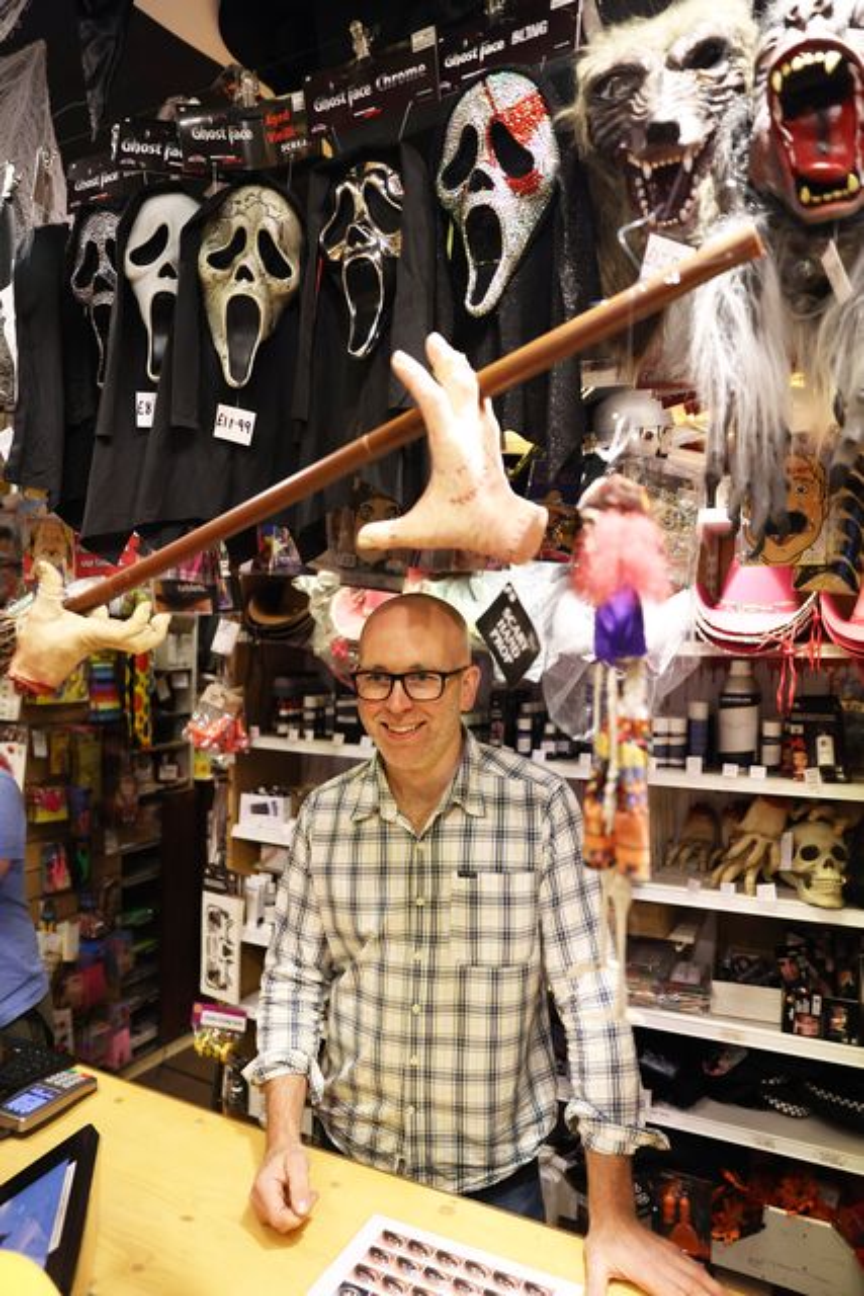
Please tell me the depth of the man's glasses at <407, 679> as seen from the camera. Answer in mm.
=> 1450 millimeters.
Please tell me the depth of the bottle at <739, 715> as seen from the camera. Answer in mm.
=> 2129 millimeters.
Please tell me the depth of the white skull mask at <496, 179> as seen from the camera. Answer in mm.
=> 1375 millimeters.
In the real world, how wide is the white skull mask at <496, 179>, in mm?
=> 142 millimeters.
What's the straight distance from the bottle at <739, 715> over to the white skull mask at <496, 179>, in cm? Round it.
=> 114 centimeters.
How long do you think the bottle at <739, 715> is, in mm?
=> 199 millimeters.
